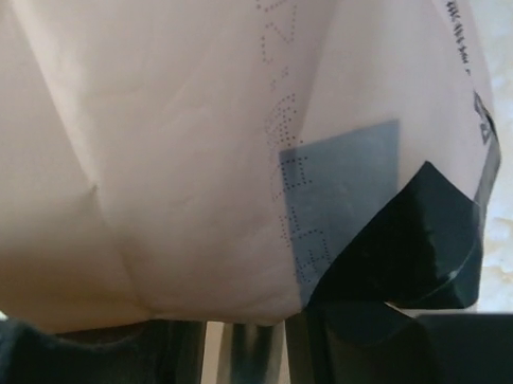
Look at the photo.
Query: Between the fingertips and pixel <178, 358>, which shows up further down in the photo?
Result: Pixel <178, 358> is further down in the photo.
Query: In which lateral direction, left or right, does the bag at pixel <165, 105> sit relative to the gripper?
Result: For the bag at pixel <165, 105>, it's left.
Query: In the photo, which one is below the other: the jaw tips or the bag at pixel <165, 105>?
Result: The jaw tips appear below the bag at pixel <165, 105> in the photo.
